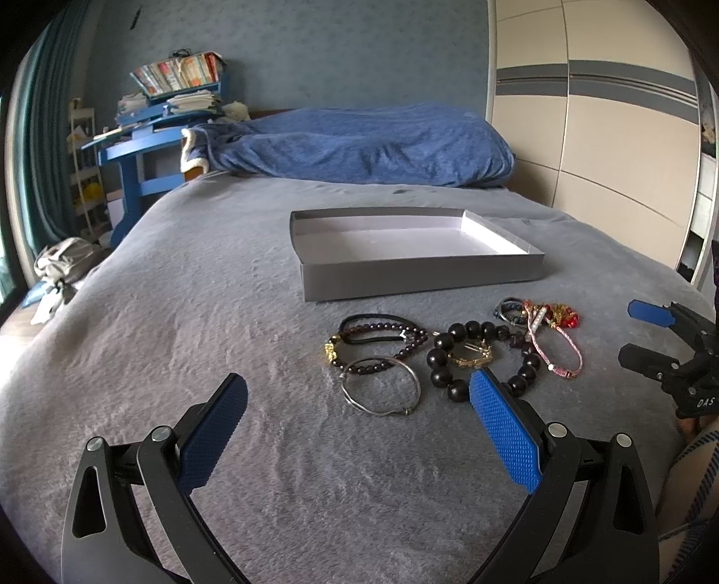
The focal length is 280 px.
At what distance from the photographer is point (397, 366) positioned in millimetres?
180

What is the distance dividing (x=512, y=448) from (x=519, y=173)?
2040mm

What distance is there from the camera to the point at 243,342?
0.191 metres

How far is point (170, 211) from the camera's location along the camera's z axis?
0.467 metres

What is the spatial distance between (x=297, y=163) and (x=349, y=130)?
1.067 ft

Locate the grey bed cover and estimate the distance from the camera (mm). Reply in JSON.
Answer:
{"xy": [179, 314], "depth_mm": 211}

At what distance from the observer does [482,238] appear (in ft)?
1.323

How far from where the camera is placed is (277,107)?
4.638 ft

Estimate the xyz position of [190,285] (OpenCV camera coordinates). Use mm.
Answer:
(-177, -13, 251)

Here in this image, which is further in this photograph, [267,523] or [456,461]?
[456,461]

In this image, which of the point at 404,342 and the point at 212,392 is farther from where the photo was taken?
the point at 404,342

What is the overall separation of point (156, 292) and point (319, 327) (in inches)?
7.22

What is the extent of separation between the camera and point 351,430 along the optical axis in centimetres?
13.4

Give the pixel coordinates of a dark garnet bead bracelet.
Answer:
[382,343]

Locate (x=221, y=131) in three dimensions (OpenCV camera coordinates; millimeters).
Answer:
(-593, -714, 929)

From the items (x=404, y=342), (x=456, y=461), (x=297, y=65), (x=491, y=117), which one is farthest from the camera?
(x=491, y=117)

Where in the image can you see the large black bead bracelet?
(476, 354)

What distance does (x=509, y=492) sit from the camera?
0.316 feet

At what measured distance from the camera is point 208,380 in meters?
0.154

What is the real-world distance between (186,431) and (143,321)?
18.9 centimetres
